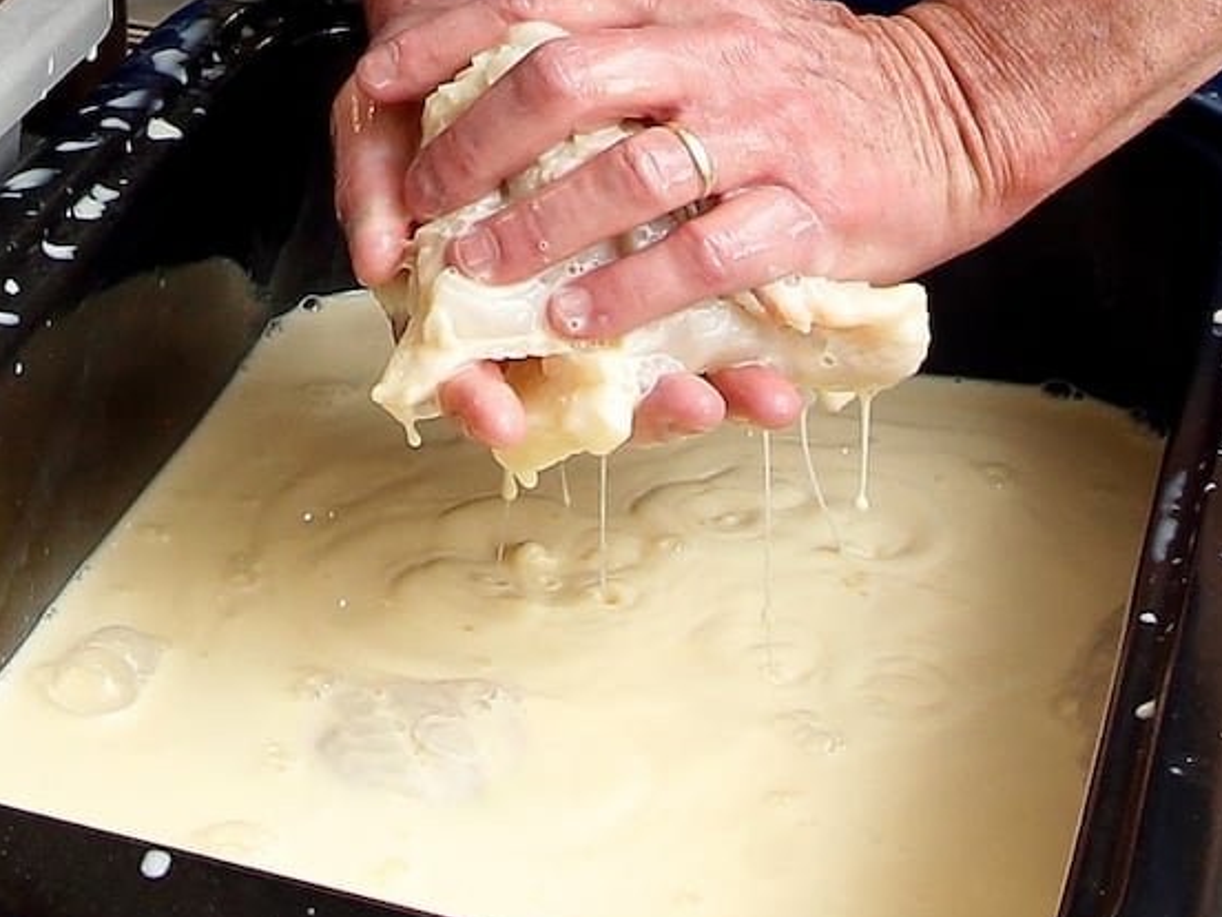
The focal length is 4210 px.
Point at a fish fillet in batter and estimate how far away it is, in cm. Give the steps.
Pixel: (645, 353)
Edge pixels: (426, 134), (837, 404)
Apparent size = sqrt((837 - 426)^2 + (404 - 134)^2) = 492 px
Real size: about 15.0 cm
Depth = focal length * real size / apparent size = 4210 * 15.0 / 492 = 128.4 cm
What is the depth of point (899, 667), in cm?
137.5
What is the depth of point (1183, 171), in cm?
146.0
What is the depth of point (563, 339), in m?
1.276
